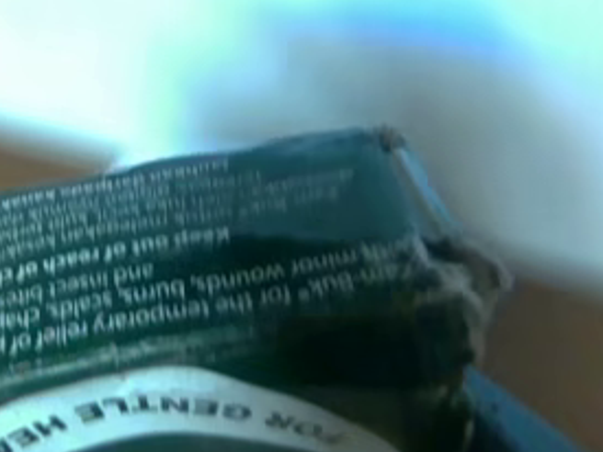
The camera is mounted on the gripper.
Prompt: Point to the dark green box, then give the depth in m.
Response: (x=128, y=312), 0.06 m

